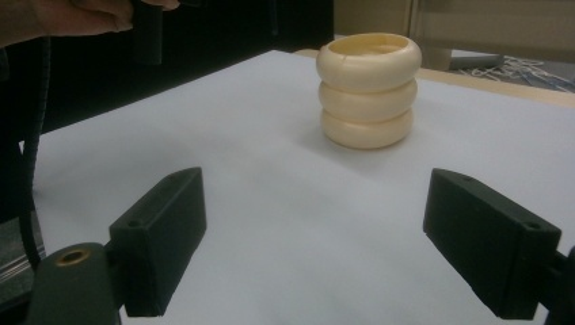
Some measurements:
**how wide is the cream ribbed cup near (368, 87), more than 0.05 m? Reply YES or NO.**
YES.

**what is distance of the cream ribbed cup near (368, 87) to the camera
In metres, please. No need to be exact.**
0.27 m.

